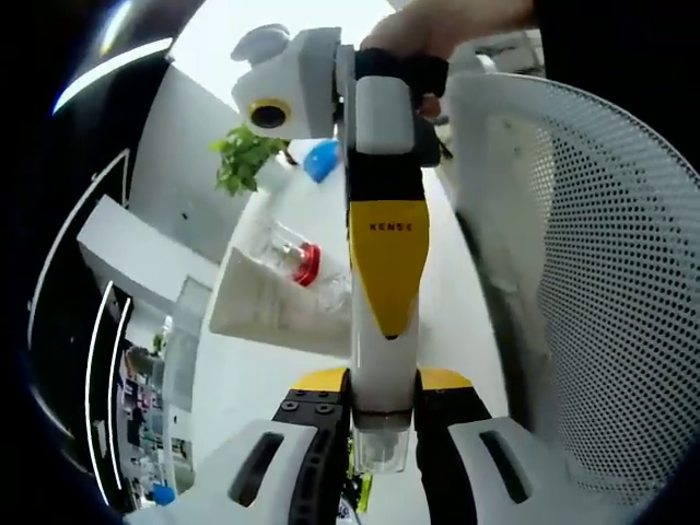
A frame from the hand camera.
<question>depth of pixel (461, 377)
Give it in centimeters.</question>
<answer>Its depth is about 8.8 centimeters.</answer>
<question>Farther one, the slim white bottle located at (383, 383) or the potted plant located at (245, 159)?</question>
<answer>The potted plant, I'd say.</answer>
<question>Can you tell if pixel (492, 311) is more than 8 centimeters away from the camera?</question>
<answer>yes</answer>
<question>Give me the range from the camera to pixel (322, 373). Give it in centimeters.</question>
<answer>The depth is 10.1 centimeters.</answer>
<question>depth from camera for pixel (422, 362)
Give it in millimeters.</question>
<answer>Its depth is about 214 millimeters.</answer>
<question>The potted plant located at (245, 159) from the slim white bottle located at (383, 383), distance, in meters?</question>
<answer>Straight line: 0.907 meters.</answer>
